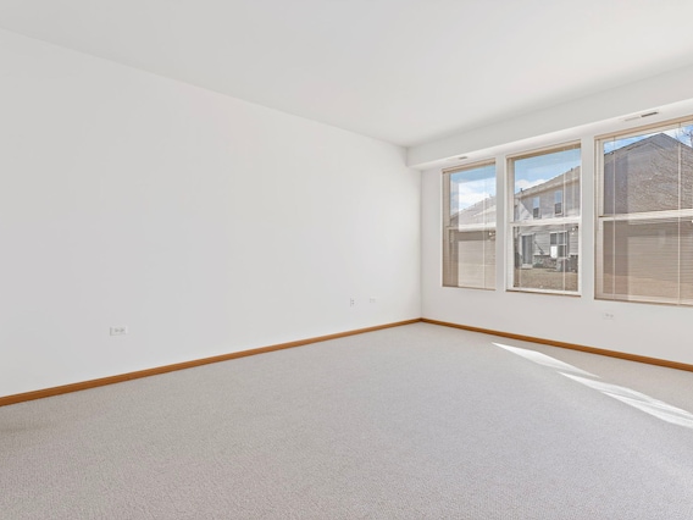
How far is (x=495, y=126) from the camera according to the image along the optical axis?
15.9 ft

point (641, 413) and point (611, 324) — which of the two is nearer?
point (641, 413)

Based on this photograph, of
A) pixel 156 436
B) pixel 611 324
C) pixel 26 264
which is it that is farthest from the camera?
pixel 611 324

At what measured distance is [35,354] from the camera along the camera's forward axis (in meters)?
2.99

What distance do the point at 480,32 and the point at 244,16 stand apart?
1.76 m

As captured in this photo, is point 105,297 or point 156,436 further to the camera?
point 105,297

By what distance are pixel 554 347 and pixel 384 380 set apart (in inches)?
99.2

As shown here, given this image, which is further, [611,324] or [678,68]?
[611,324]

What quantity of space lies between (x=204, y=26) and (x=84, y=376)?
3.02 metres

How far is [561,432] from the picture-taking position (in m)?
2.35

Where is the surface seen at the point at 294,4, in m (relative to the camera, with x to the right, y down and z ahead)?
(-0.35, -1.75, 2.55)

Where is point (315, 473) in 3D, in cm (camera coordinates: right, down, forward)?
(-16, 111, 194)

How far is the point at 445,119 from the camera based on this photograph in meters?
4.72

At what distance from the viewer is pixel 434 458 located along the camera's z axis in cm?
208

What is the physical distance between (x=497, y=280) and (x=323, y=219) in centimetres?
260

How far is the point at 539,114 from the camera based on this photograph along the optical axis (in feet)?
14.5

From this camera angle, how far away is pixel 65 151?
3.12 m

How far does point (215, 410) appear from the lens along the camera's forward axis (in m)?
2.72

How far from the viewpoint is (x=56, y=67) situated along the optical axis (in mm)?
3084

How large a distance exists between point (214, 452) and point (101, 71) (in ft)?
10.8

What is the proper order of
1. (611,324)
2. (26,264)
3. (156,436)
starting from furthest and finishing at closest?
(611,324)
(26,264)
(156,436)

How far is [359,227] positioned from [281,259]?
4.49ft

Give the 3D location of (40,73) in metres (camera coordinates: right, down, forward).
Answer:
(-2.45, -1.50, 3.02)
